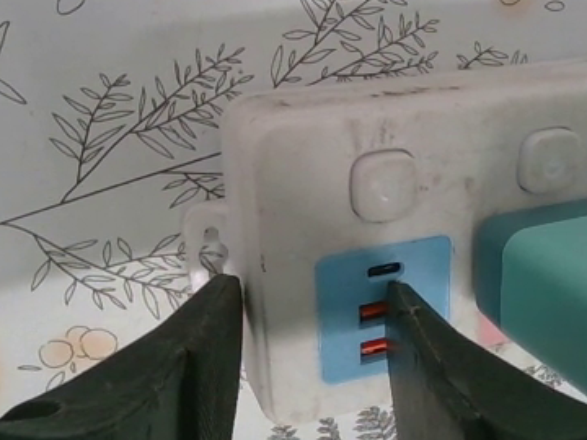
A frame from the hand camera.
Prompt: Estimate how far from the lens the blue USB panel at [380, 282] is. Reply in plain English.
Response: I'd estimate 14.5 cm.

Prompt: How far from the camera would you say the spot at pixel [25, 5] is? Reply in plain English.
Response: 13.5 cm from the camera.

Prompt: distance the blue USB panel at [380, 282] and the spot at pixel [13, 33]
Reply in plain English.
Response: About 9.7 cm.

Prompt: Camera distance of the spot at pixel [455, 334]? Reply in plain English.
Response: Roughly 10.5 cm from the viewpoint.

